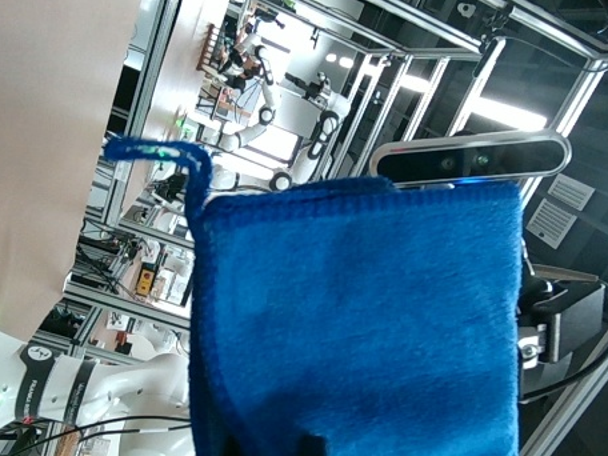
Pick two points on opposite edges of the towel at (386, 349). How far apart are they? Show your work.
True size ≈ 9.9 cm
Edge pixels: (190, 376), (515, 333)
Size in pixels = √((515 - 190)² + (376 - 333)²) = 328 px
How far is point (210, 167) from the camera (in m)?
0.12
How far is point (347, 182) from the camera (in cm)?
14.2
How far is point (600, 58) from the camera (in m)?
1.29
